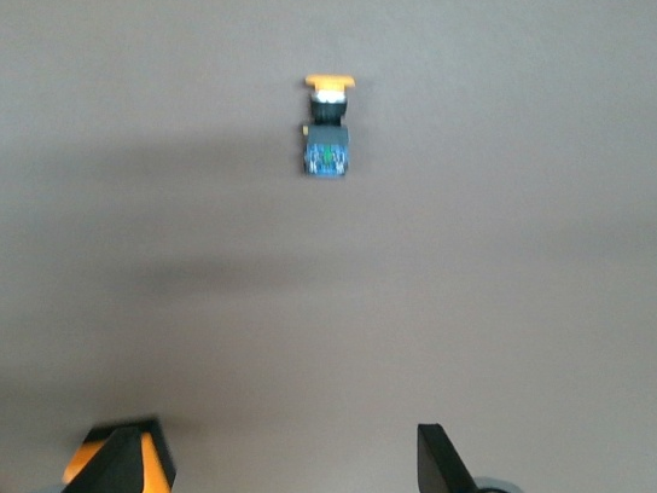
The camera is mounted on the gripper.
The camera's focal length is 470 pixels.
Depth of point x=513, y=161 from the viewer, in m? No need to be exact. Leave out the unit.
0.41
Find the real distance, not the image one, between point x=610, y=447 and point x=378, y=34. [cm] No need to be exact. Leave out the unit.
49
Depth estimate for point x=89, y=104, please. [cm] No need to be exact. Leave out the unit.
38
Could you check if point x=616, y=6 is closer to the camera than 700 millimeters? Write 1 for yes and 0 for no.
1
